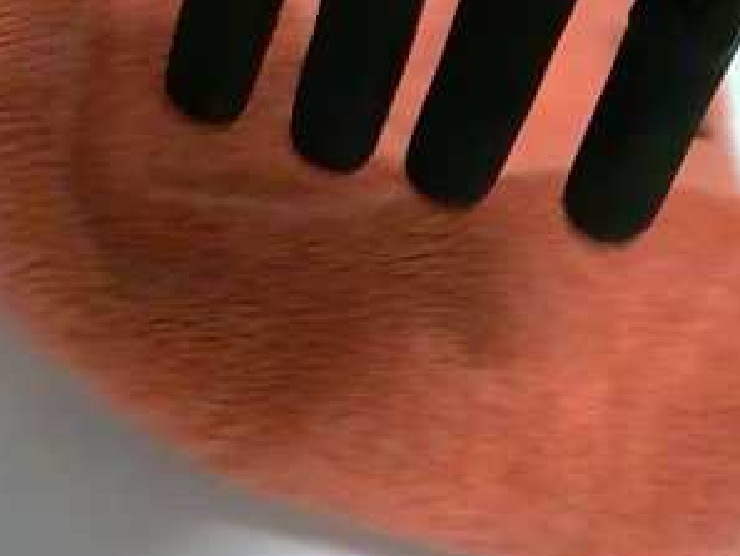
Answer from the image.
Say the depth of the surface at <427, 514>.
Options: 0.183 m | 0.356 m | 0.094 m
0.183 m
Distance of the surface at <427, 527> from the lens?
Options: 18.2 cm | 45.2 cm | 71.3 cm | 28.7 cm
18.2 cm
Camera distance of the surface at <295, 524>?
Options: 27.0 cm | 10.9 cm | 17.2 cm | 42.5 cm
17.2 cm
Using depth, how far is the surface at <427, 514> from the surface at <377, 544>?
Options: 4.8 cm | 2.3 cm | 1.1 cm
1.1 cm
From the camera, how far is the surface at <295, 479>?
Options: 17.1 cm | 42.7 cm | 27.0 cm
17.1 cm
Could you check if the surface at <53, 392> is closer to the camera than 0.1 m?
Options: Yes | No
No
